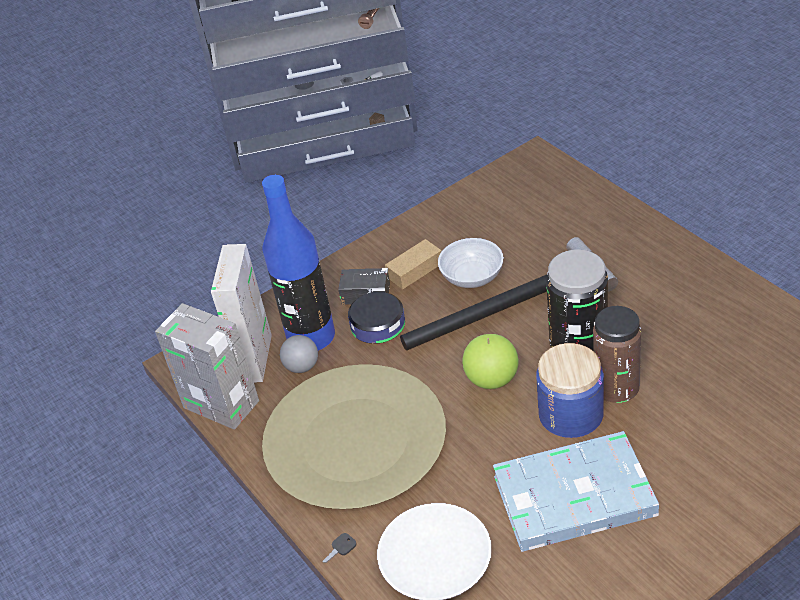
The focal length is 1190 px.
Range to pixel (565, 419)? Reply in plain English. 1.60 m from the camera.
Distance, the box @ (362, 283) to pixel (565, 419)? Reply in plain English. The distance is about 0.42 m.
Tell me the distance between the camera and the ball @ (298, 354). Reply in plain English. Roughly 1.74 m.
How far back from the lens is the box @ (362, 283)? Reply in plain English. The camera is 1.85 m from the box @ (362, 283).
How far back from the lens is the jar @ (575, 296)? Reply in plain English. The depth is 1.63 m.
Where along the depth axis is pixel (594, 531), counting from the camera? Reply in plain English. I'd say 1.51 m.
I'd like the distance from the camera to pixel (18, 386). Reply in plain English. I'd estimate 2.82 m.
